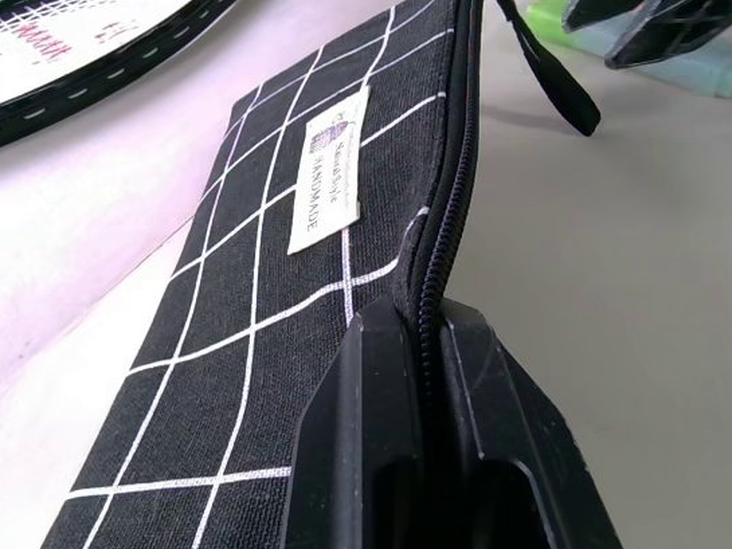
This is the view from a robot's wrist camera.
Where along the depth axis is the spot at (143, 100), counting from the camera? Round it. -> 29 centimetres
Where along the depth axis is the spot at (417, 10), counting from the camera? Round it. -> 18 centimetres
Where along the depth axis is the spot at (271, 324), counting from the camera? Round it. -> 13 centimetres
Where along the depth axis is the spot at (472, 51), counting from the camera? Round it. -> 14 centimetres
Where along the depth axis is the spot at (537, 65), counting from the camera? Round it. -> 19 centimetres
